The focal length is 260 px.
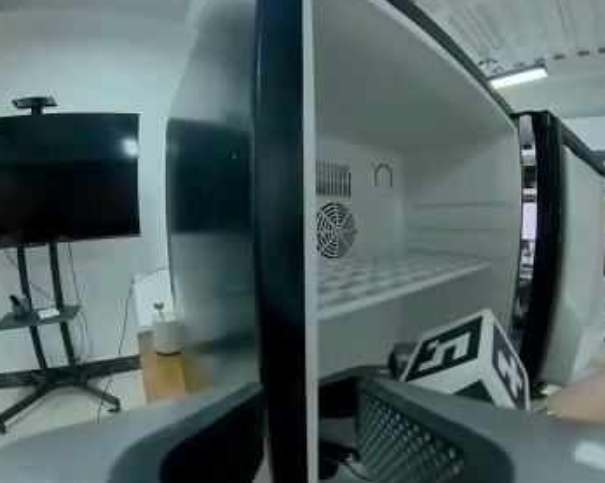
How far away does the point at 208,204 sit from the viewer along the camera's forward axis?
5.74 inches

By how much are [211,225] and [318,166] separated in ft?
0.84

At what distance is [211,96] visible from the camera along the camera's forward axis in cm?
14.1

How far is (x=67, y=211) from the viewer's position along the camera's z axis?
3.748ft

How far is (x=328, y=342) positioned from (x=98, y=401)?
177.1 cm

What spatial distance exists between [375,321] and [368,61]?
40.6 centimetres

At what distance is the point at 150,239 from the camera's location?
169.3cm

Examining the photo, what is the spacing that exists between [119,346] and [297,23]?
2104 mm

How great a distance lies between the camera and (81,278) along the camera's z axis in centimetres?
142.2

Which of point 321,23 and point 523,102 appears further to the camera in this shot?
point 523,102

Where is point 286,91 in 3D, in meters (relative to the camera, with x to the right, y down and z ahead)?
(-0.006, -0.060, 0.097)

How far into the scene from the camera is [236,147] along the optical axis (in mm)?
118

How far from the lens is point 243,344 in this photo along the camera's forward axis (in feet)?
0.40

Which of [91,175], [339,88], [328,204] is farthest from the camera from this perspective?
[91,175]

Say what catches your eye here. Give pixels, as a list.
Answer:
- stand (61, 314)

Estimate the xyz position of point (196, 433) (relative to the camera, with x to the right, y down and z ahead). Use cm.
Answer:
(-3.1, 5.6, 6.3)

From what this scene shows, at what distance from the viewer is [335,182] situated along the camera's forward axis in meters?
0.39

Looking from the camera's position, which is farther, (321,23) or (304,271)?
(321,23)
